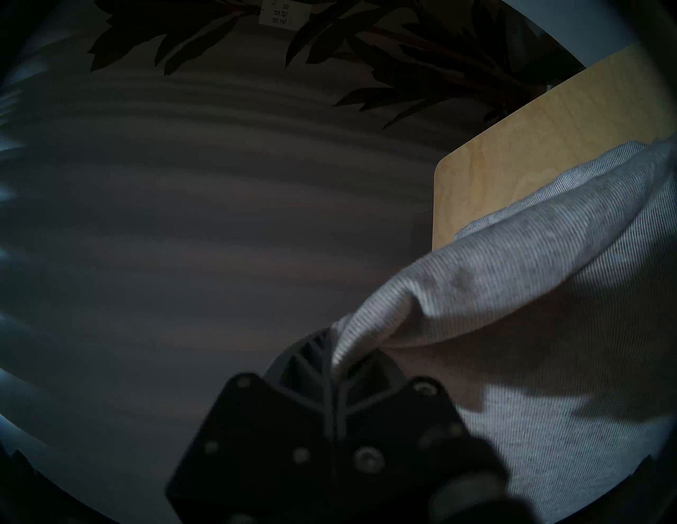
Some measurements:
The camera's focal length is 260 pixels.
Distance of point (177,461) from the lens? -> About 0.666 m.
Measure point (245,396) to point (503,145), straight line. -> About 0.295 m.
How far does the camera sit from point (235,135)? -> About 0.759 m.
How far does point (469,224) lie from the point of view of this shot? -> About 0.255 m.
